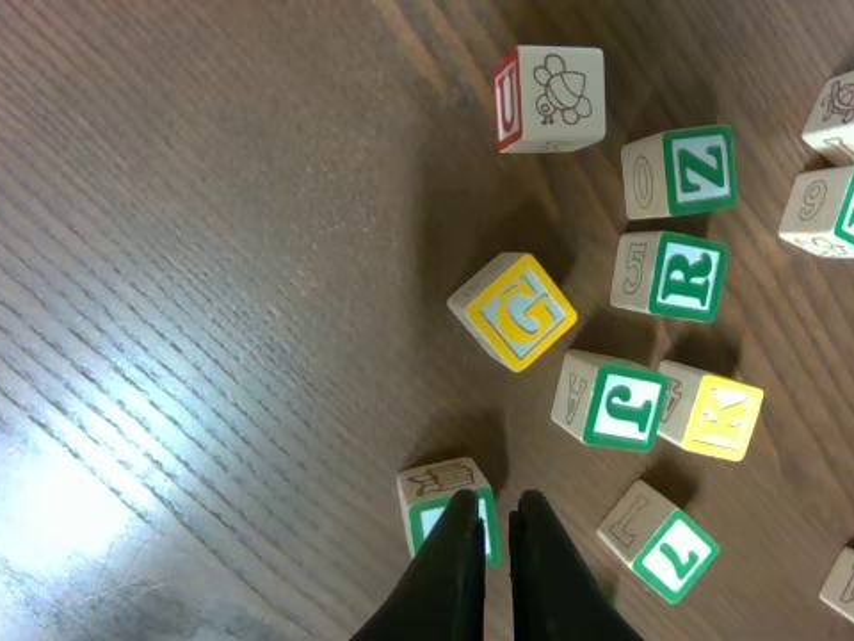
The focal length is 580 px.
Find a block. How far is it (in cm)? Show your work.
Pixel: (511, 305)
Edge pixels: (479, 340), (550, 278)
Size in the image = √((550 − 479)² + (340 − 278)²) = 94 px
True size ≈ 3.2 cm
Depth = focal length × true size ÷ size in the image = 580 × 3.2 ÷ 94 = 19.7 cm
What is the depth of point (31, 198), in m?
0.178
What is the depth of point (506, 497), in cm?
23.4
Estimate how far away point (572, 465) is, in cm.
24.1
